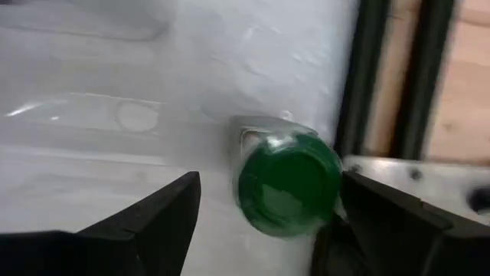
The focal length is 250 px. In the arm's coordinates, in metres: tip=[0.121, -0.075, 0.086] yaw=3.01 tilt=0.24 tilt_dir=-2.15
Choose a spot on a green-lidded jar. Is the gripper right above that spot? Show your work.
Green-lidded jar: at (290, 188)
Spot straight below the gripper: (273, 182)
Offset right in the picture ≈ 0.005 m
Offset up in the picture ≈ 0.001 m
Picture right, in the arm's axes = (cos(yaw), sin(yaw)) = (cos(3.01), sin(3.01)) = (-0.991, 0.131)
Picture up, in the arm's axes = (-sin(yaw), cos(yaw)) = (-0.131, -0.991)
Move = offset right × picture right + offset up × picture up = 0.005 × (-0.991, 0.131) + 0.001 × (-0.131, -0.991) = (-0.005, 0.000) m
Target = tip + move = (0.121, -0.075) + (-0.005, 0.000) = (0.116, -0.075) m
Distance to move = √((-0.005)² + 0.000²) = 0.005 m
Lined up (within 0.02 m)? 0.005 < 0.02, so yes
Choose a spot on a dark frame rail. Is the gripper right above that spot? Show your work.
Dark frame rail: at (367, 77)
Spot straight below the gripper: (273, 182)
Offset right in the picture ≈ 0.095 m
Offset up in the picture ≈ 0.055 m
Picture right, in the arm's axes = (cos(yaw), sin(yaw)) = (cos(3.01), sin(3.01)) = (-0.991, 0.131)
Picture up, in the arm's axes = (-sin(yaw), cos(yaw)) = (-0.131, -0.991)
Move = offset right × picture right + offset up × picture up = 0.095 × (-0.991, 0.131) + 0.055 × (-0.131, -0.991) = (-0.101, -0.042) m
Target = tip + move = (0.121, -0.075) + (-0.101, -0.042) = (0.020, -0.117) m
Distance to move = √((-0.101)² + (-0.042)²) = 0.109 m
Lined up (within 0.02 m)? 0.109 ≥ 0.02, so no
